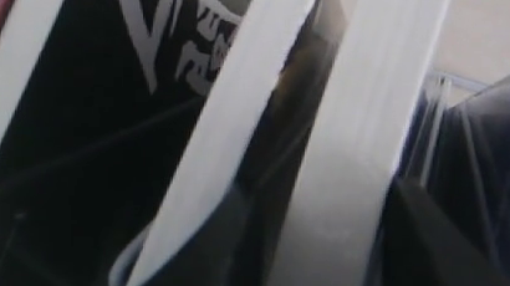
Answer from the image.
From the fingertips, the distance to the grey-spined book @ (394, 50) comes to 4 centimeters.
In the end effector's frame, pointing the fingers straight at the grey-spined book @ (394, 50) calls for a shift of 1 centimeter right and 3 centimeters up.
